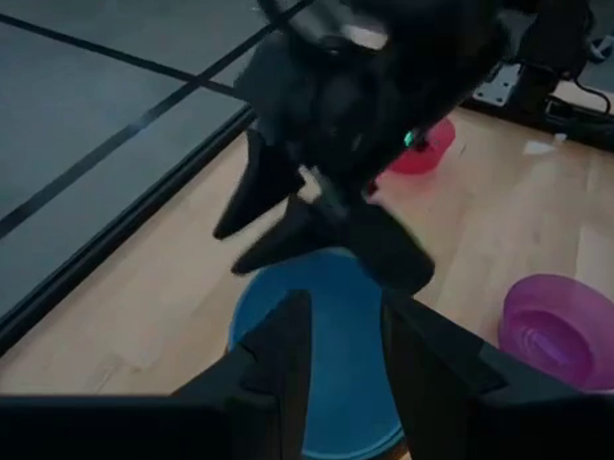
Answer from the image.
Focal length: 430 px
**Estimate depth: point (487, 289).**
about 18.5 inches

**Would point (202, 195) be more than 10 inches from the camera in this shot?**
yep

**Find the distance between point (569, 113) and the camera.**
about 26.9 inches

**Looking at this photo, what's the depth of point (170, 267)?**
about 18.5 inches

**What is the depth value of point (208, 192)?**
about 21.6 inches

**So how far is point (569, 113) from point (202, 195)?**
about 23.2 inches

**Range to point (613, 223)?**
about 21.6 inches

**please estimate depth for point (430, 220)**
about 21.2 inches

